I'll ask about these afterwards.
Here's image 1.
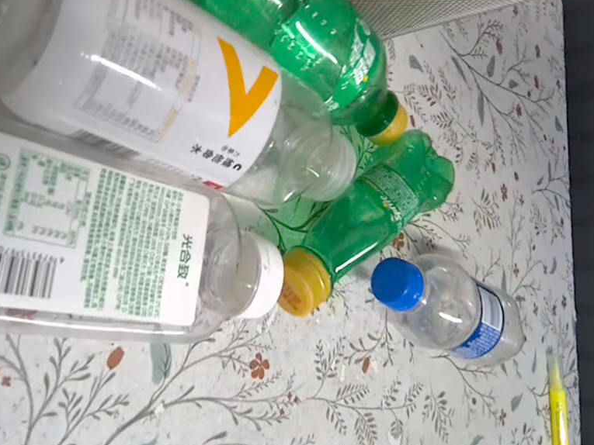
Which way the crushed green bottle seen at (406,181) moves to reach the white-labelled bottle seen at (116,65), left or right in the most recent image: left.
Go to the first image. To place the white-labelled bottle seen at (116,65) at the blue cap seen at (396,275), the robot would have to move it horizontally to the right in the image.
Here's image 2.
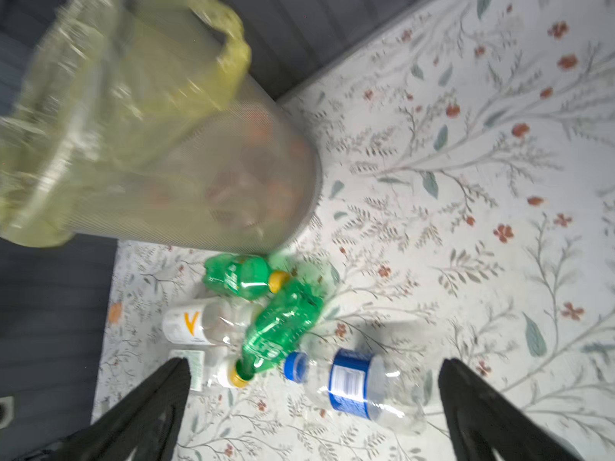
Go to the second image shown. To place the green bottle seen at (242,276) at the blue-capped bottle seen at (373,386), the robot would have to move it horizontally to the right in the image.
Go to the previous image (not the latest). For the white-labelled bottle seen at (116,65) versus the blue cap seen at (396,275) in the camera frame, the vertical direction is up.
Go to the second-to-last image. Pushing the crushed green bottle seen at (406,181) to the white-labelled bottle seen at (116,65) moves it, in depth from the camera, closer
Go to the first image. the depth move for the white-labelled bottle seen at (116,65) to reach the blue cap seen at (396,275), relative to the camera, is farther
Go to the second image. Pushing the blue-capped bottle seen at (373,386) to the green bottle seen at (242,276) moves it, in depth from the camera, farther
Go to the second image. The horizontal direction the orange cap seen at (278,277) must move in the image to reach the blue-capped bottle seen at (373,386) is right.
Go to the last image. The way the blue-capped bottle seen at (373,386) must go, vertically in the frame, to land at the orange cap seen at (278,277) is up.
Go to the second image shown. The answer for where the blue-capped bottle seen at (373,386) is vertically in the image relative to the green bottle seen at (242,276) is down.
